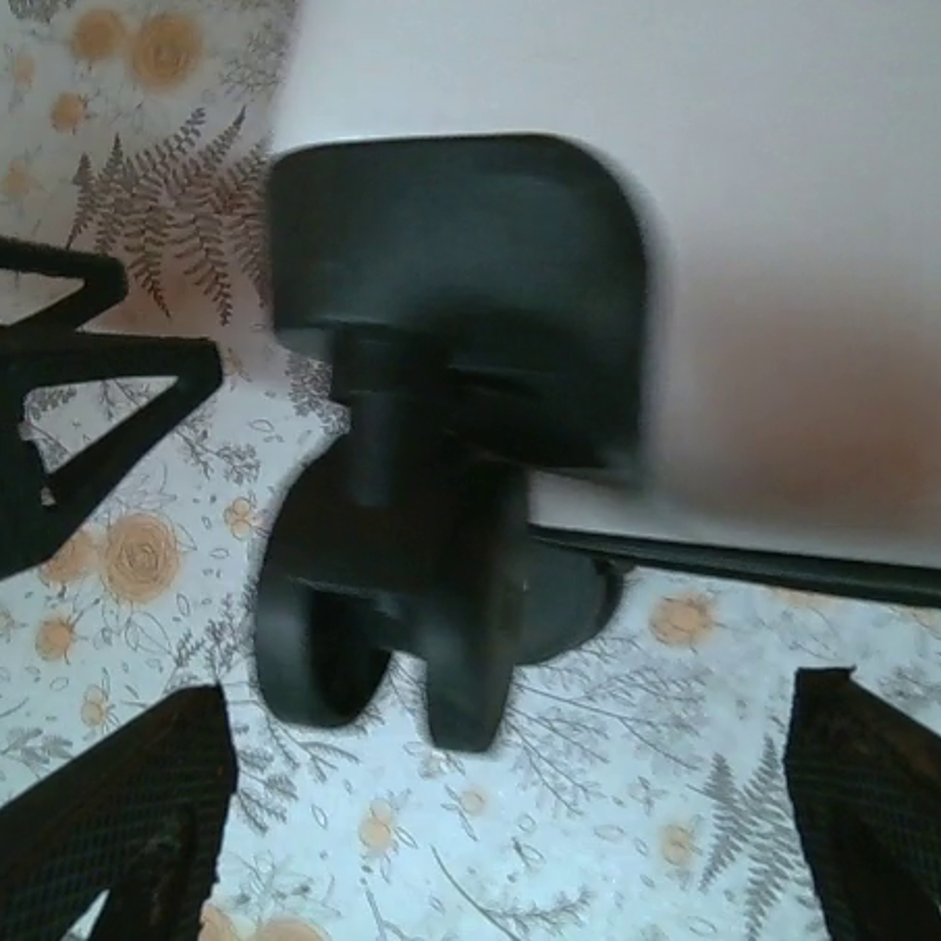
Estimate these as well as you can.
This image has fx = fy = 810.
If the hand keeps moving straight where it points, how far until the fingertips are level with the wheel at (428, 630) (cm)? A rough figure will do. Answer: Roughly 4 centimetres.
